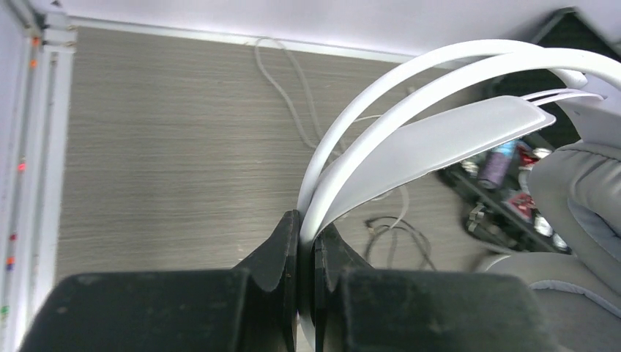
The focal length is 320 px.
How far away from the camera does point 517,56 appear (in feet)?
0.317

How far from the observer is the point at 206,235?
0.487m

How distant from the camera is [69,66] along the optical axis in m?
0.488

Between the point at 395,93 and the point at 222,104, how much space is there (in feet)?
1.209

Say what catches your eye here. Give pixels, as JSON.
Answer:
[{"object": "thin band", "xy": [410, 139]}]

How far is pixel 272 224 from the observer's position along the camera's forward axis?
52.0 cm

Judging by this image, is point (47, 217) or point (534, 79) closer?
point (47, 217)

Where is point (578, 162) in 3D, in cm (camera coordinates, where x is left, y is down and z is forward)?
(-12.8, -0.8, 15.0)

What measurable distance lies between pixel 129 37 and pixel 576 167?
61.5 centimetres

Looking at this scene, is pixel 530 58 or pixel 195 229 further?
pixel 195 229

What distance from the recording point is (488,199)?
1.992 feet

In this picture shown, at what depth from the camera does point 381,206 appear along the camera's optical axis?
0.592 metres

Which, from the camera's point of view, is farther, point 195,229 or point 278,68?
point 278,68

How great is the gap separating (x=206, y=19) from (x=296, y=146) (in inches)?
10.73

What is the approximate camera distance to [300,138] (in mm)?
575

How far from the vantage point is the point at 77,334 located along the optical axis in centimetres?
2.9

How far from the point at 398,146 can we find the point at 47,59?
0.605 meters

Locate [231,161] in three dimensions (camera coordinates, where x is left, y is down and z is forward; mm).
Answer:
(131, -27, 526)
